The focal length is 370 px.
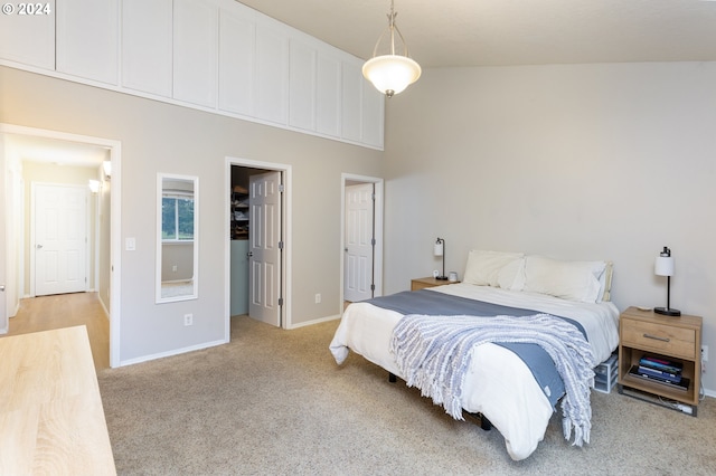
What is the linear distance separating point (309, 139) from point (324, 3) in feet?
4.97

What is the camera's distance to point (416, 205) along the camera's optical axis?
5074 mm

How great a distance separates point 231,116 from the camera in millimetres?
3949

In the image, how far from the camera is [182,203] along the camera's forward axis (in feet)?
12.0

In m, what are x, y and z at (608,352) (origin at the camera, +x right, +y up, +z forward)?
(1.95, -0.89, 2.87)

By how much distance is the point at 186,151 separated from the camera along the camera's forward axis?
12.0 feet

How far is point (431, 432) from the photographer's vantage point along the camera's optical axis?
2.33m

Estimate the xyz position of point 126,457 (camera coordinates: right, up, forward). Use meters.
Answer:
(-1.29, -1.23, 2.06)

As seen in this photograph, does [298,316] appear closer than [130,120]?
No

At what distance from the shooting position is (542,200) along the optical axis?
389 cm

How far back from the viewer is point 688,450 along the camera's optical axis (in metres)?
2.21

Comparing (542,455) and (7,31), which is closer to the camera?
(542,455)

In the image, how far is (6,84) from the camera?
2797 mm

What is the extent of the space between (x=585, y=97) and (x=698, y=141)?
0.98m

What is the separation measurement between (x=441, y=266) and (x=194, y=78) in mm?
3543

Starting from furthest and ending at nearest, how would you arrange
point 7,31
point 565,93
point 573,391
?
point 565,93, point 7,31, point 573,391

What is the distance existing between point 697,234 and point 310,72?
4232mm

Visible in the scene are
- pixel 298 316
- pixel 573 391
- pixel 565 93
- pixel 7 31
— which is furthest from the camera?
pixel 298 316

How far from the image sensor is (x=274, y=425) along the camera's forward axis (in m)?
2.42

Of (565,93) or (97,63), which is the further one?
(565,93)

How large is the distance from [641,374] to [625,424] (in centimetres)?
66

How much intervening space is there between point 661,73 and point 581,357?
2610mm

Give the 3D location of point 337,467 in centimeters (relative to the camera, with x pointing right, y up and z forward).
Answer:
(-11, -125, 200)
